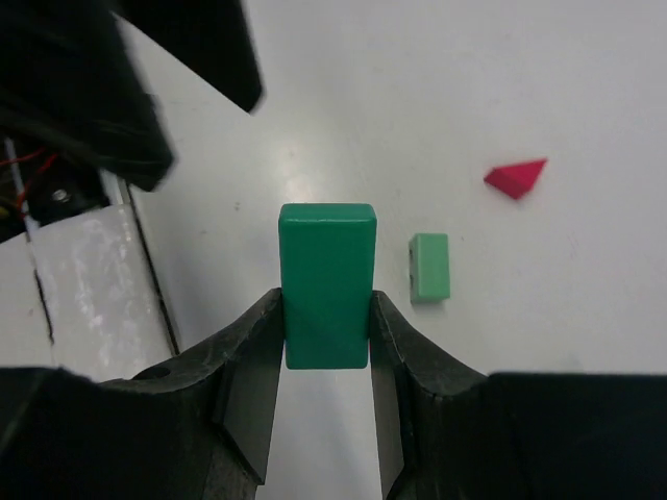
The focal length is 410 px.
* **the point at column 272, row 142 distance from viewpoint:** 41 cm
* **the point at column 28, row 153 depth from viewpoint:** 38 cm
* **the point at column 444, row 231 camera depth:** 40 cm
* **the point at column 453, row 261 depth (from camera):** 40 cm
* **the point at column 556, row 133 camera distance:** 44 cm
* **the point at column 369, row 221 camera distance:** 13 cm
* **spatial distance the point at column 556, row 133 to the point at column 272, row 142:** 30 cm
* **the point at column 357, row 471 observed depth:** 35 cm
